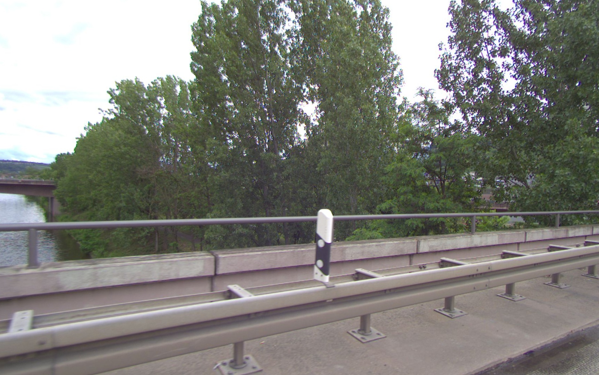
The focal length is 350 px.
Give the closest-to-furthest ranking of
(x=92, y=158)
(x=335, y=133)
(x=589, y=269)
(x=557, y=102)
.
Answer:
1. (x=589, y=269)
2. (x=557, y=102)
3. (x=335, y=133)
4. (x=92, y=158)

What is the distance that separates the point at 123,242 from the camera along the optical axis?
42891 millimetres

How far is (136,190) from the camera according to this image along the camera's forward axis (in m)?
45.4

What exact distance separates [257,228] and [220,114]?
28.9 ft

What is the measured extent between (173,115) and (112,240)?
88.0ft

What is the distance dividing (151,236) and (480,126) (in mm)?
54829

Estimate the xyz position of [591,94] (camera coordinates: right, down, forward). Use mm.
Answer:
(8560, -2600, 10189)

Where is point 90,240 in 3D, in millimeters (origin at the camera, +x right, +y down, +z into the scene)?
(-34703, 8424, 57025)

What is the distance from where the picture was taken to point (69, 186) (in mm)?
74358

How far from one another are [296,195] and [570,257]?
1826cm

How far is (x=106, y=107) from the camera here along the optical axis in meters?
46.1

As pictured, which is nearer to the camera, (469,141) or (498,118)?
(469,141)

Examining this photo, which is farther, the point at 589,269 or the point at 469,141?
the point at 469,141

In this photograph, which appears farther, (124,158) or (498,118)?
(124,158)

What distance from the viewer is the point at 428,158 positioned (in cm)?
1341

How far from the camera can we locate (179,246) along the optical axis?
158 feet

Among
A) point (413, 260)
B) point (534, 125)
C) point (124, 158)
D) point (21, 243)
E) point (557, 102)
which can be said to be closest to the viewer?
point (21, 243)

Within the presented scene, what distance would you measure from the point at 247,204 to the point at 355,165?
1298cm

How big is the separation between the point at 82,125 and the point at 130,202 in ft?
115

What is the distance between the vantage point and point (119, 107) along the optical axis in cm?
4191

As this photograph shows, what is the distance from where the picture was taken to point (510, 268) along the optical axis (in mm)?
4226

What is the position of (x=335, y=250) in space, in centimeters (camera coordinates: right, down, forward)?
(183, 314, 1777)

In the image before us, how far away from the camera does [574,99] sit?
11.0 m
